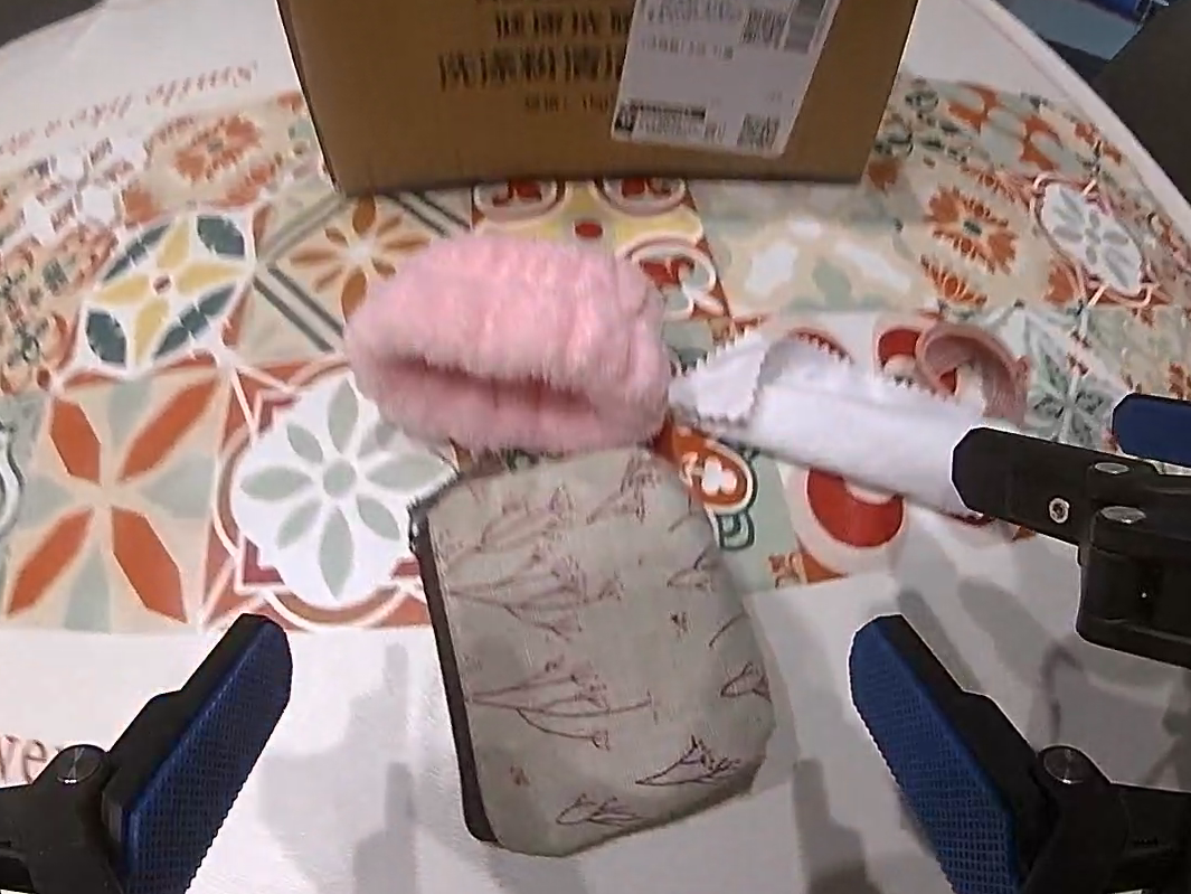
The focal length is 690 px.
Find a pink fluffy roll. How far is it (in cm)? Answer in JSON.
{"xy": [494, 339], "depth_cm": 17.0}
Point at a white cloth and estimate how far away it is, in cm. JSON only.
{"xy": [792, 400], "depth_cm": 20.2}
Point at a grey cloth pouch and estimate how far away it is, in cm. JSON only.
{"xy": [606, 678], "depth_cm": 15.8}
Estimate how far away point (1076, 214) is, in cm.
28.3
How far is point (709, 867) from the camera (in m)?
0.15
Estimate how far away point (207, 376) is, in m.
0.22
